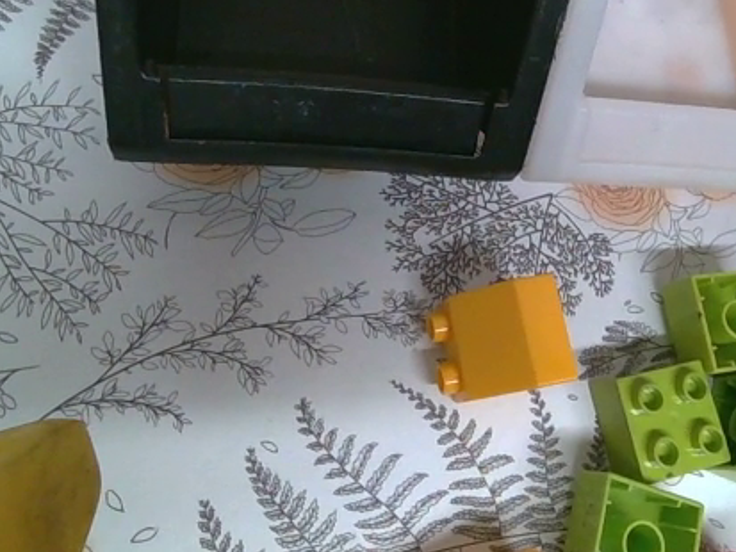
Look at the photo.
(1) Suppose the orange-yellow lego at column 501, row 333 and the green lego at column 660, row 422 trade spots. Would the orange-yellow lego at column 501, row 333 then be the one farther left in the image?
[A] no
[B] yes
Solution: A
(2) From the camera's view, the space between the orange-yellow lego at column 501, row 333 and the green lego at column 660, row 422 lies on which side of the orange-yellow lego at column 501, row 333, left or right?
[A] right
[B] left
Solution: A
